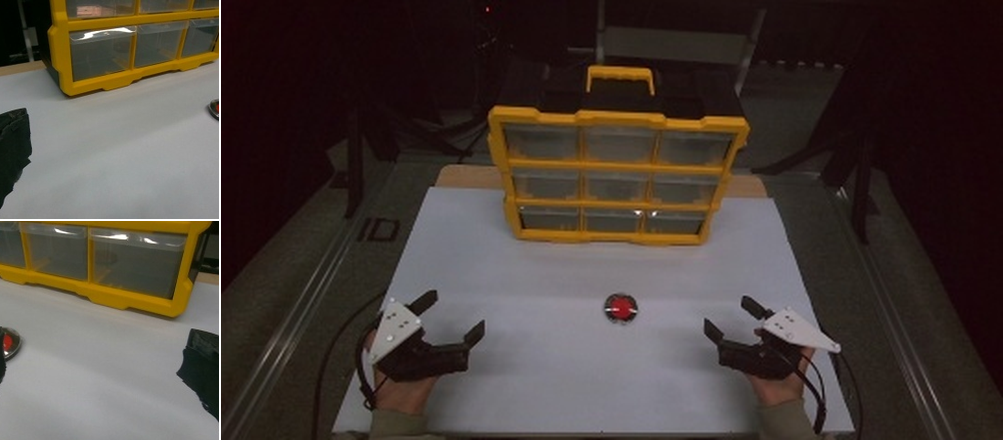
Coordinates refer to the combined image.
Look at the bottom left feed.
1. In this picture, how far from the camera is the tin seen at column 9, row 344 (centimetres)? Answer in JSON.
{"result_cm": 24.6}
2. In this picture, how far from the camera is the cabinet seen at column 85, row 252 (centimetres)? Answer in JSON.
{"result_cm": 31.1}
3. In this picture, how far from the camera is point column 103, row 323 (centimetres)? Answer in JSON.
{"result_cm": 30.1}
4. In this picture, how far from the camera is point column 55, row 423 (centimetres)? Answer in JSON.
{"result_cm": 18.3}
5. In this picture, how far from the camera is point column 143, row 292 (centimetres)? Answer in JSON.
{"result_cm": 31.4}
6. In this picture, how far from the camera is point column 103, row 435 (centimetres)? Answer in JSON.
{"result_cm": 18.0}
